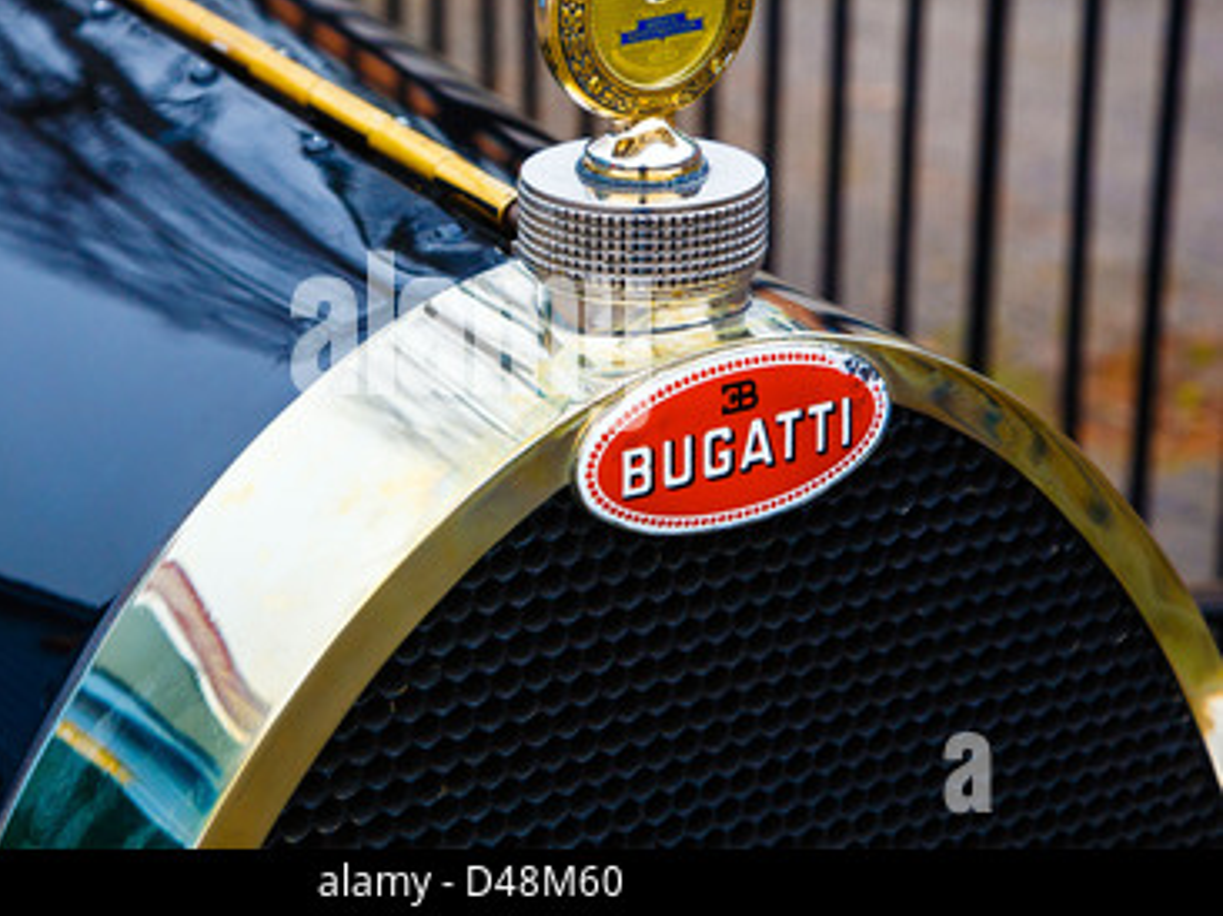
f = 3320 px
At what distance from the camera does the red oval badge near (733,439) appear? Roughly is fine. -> About 1028 millimeters
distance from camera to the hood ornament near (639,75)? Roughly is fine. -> About 1036 millimeters
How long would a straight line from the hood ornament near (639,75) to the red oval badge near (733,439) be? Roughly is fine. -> About 117 millimeters
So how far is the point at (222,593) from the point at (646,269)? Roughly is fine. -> About 164 millimeters
